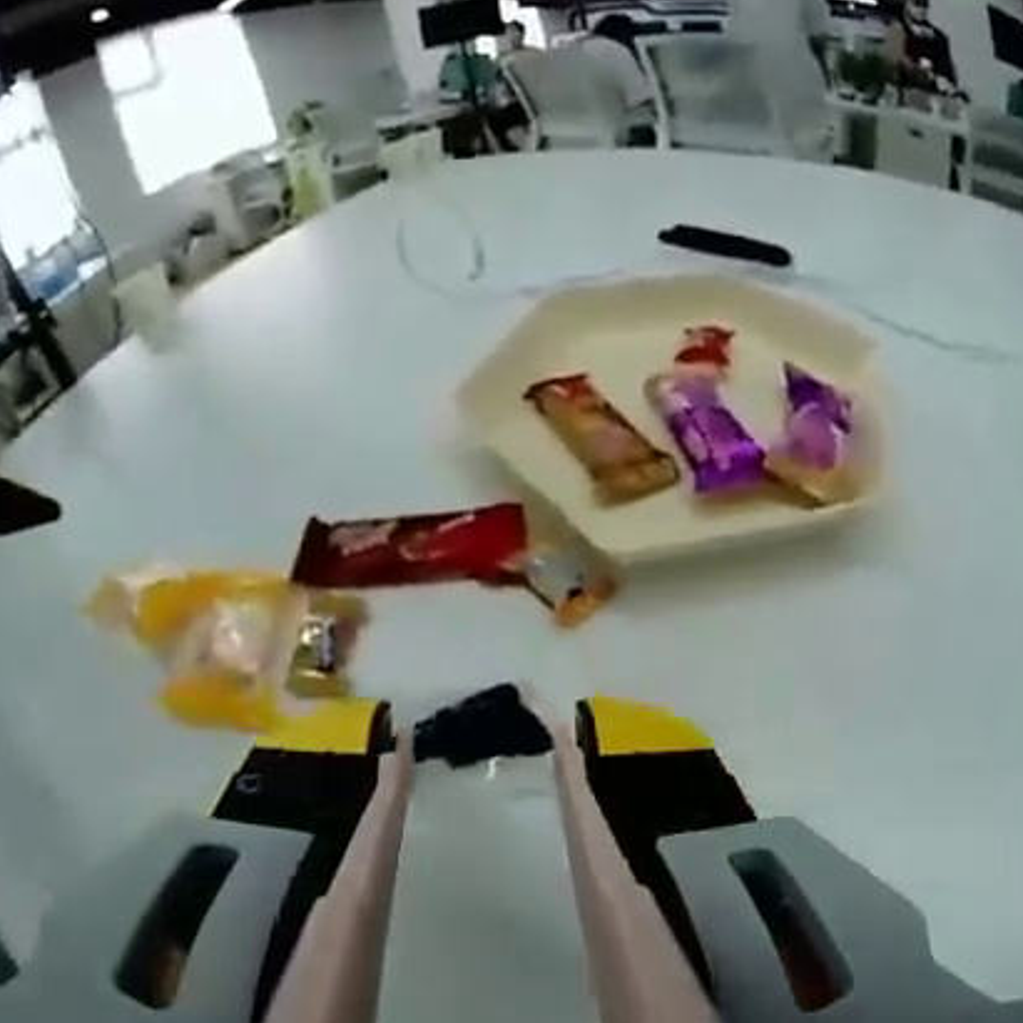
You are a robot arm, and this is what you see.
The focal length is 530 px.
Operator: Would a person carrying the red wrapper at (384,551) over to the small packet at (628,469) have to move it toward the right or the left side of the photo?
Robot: right
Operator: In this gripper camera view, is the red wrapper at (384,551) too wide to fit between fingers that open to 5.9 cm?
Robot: no
